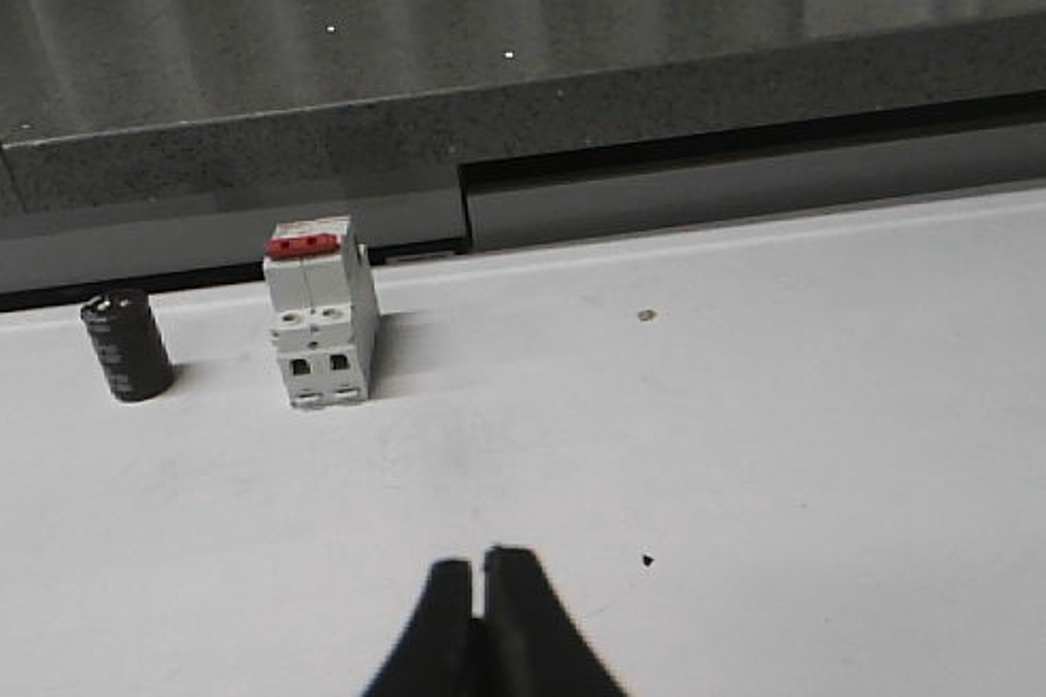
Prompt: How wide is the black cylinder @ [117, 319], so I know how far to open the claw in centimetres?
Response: 2.8 cm

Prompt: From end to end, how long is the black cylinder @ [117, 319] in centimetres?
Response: 5.3 cm

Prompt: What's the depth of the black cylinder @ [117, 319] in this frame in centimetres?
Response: 47.0 cm

